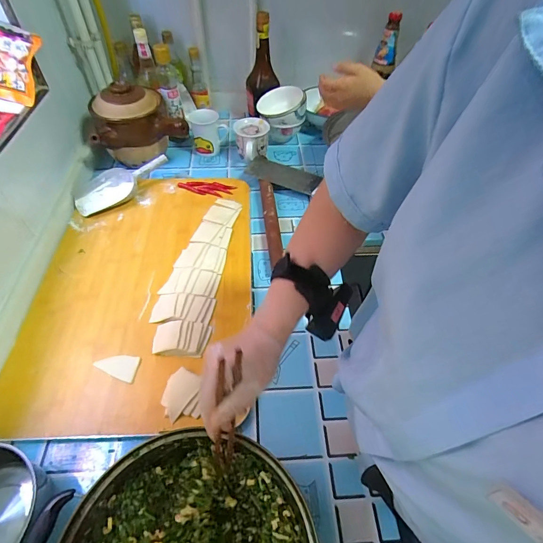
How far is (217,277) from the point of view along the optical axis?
66.0 centimetres

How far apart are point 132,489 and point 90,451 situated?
0.108 metres

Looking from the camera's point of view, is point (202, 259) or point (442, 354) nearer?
point (442, 354)

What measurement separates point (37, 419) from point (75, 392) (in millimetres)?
56

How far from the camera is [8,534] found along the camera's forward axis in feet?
1.425

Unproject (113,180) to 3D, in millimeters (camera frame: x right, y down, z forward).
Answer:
(-361, -208, 795)

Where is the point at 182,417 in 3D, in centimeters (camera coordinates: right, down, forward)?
(-12.9, 21.1, 50.4)

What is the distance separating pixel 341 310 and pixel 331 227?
0.328 ft

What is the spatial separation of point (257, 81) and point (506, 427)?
1.045 metres

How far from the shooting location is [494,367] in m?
0.178

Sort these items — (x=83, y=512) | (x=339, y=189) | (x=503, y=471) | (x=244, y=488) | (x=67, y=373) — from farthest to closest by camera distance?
(x=67, y=373) → (x=244, y=488) → (x=83, y=512) → (x=339, y=189) → (x=503, y=471)

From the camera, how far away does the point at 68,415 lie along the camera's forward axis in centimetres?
50.7

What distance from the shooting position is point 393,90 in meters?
0.263

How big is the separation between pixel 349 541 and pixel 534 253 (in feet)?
1.432

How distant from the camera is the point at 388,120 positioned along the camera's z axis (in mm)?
269

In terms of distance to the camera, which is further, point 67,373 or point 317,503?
point 67,373

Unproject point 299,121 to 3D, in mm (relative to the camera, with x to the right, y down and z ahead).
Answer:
(74, -396, 919)

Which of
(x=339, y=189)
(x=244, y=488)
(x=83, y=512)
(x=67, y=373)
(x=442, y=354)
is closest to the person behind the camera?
(x=442, y=354)

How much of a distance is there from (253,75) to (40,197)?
67.0 centimetres

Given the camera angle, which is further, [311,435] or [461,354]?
[311,435]

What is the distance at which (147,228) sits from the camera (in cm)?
75.6

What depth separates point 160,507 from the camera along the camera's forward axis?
1.413 ft

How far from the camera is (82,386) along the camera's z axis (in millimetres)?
536
